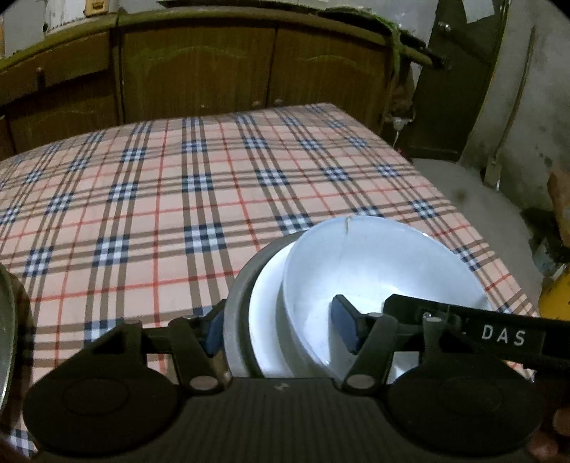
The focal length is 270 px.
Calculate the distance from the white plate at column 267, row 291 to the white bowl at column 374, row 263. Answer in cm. 8.4
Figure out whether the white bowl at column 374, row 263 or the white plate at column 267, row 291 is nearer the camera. white plate
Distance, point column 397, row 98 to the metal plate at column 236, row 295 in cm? 102.6
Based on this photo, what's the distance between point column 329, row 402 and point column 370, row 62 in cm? 80.2
